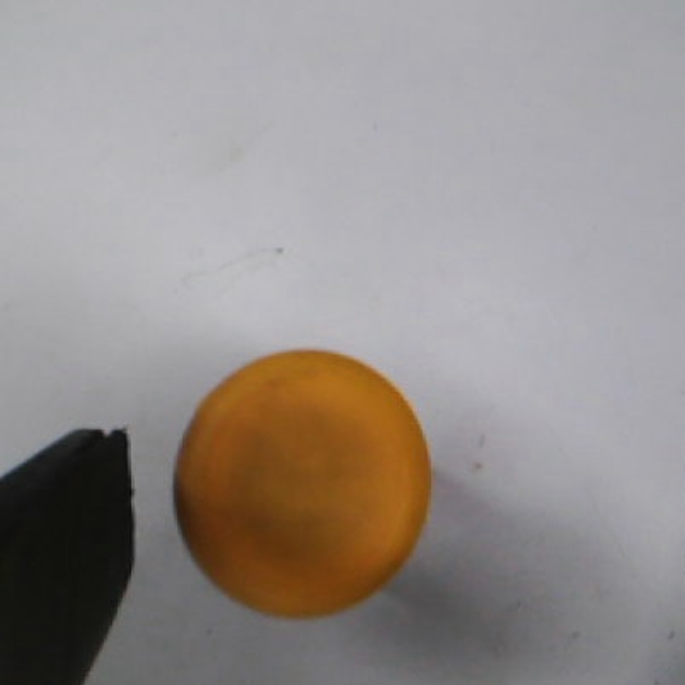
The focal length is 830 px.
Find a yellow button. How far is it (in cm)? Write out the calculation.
Pixel: (300, 474)
Edges: (303, 351), (303, 615)
Size in the image = 615 − 351 = 264 px
Actual size ≈ 3.9 cm
Distance = focal length × actual size ÷ size in the image = 830 × 3.9 ÷ 264 = 12.3 cm
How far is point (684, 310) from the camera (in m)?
0.224
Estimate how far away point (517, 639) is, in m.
0.199
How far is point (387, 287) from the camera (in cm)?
21.0
